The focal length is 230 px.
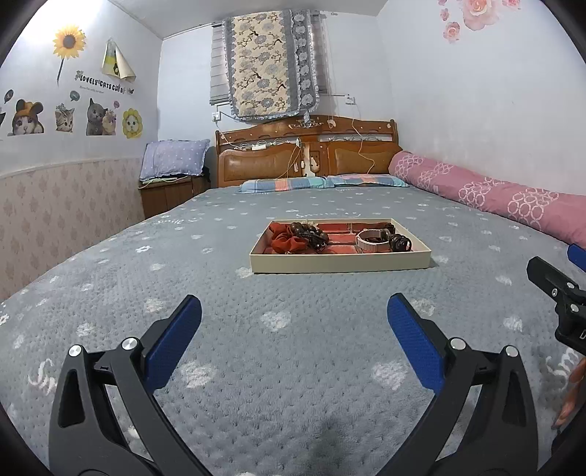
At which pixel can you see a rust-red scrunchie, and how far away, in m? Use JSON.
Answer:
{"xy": [284, 240], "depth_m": 0.469}

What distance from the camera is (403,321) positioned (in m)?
0.093

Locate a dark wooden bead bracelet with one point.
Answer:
(310, 234)

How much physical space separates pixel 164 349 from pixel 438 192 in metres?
1.450

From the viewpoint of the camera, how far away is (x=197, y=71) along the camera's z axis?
1.813 m

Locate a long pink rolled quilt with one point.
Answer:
(494, 194)

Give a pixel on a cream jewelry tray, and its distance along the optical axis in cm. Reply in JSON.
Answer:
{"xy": [341, 262], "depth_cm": 37.3}

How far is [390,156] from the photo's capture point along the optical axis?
1.888m

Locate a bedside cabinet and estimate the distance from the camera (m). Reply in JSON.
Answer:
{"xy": [169, 194], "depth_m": 1.770}

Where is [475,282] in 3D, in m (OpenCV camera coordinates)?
(0.311, 0.084, 0.287)

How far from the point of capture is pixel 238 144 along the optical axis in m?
2.025

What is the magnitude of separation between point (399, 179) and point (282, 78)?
1.448 metres

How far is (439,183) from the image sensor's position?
3.740 feet

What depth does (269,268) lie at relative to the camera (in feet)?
1.280

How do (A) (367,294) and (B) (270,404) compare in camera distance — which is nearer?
(B) (270,404)

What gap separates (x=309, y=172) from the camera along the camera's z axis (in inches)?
77.60

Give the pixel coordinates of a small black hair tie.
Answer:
(399, 242)

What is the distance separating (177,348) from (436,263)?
44.2 cm

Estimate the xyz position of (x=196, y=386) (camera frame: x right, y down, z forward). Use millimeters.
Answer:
(-91, 144, 162)

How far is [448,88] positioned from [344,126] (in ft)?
3.620

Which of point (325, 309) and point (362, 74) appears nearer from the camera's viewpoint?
point (325, 309)

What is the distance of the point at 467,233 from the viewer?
504mm

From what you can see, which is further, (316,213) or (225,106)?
(225,106)
